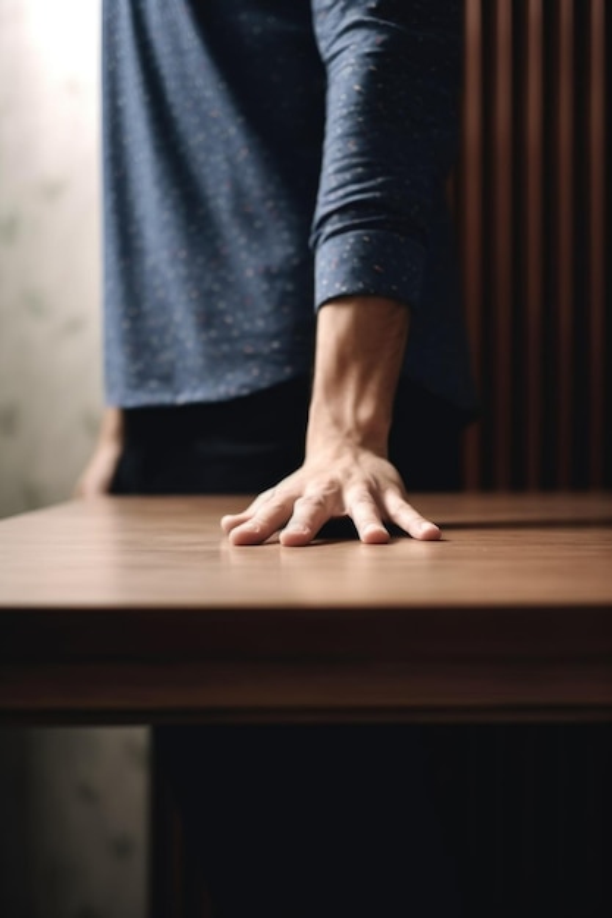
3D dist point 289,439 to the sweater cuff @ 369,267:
0.33 metres.
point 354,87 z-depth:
1.24 metres.
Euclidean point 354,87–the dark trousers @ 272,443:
0.41 metres.
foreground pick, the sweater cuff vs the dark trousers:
The sweater cuff.
